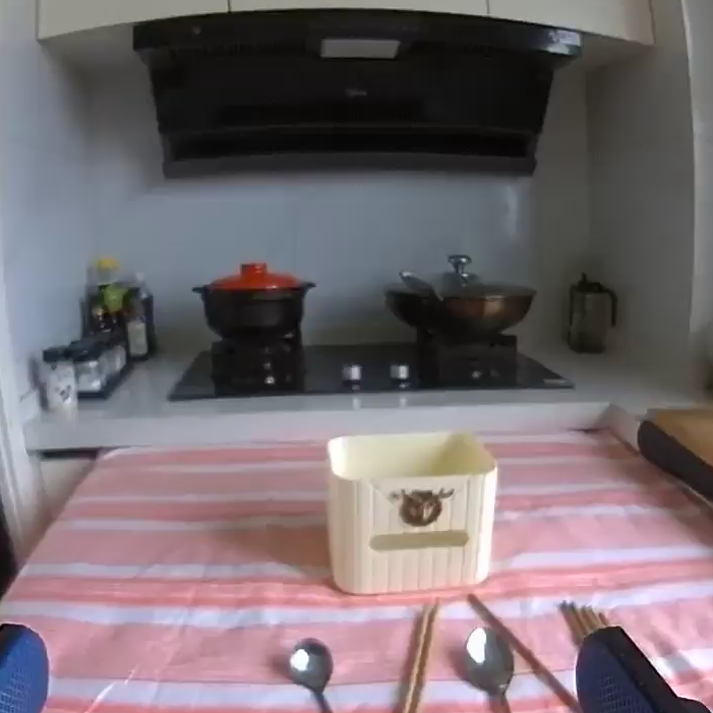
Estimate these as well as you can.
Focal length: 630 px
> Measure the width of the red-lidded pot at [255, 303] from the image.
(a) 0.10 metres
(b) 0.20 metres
b
